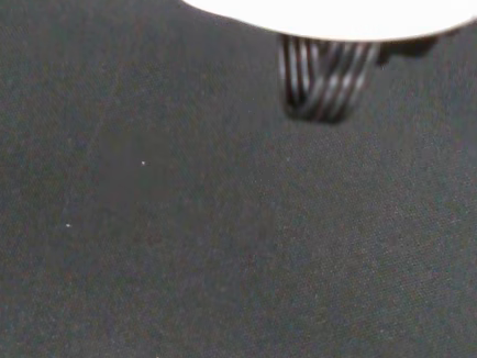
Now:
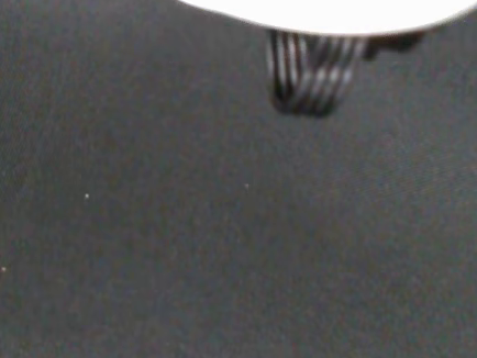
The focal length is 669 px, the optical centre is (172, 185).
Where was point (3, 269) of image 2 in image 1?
[68, 225]
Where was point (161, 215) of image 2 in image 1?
[210, 183]
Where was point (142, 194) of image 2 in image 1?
[194, 163]
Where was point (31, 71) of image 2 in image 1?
[96, 49]
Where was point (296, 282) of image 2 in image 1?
[331, 247]
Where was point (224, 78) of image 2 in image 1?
[271, 61]
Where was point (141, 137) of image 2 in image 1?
[194, 112]
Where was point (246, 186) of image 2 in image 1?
[288, 159]
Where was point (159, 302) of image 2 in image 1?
[207, 260]
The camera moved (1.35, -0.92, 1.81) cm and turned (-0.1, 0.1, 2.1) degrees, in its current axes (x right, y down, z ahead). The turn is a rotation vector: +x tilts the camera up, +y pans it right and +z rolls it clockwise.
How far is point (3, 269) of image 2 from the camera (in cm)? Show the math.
In image 1: (68, 225)
Lens distortion: small
Without the rotation = (68, 225) rotated by (0.1, -0.1, -2.1) degrees = (68, 228)
Shift in x = 68 − 3 = 65 px
Pixels from centre = 68 − 172 = -104 px
Depth = (focal length × move right − pixels from centre × move ahead) ÷ shift = (669 × 1.35 − (-104) × 1.81) ÷ 65 = (903.15 − (-188.24)) ÷ 65 = 1091.39 ÷ 65 = 16.8 cm
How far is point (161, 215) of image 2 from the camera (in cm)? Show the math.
In image 1: (210, 183)
Lens distortion: small
Without the rotation = (210, 183) rotated by (0.1, -0.1, -2.1) degrees = (209, 180)
Shift in x = 209 − 161 = 48 px
Pixels from centre = 209 − 172 = 37 px
Depth = (focal length × move right − pixels from centre × move ahead) ÷ shift = (669 × 1.35 − 37 × 1.81) ÷ 48 = (903.15 − 66.97) ÷ 48 = 836.18 ÷ 48 = 17.4 cm
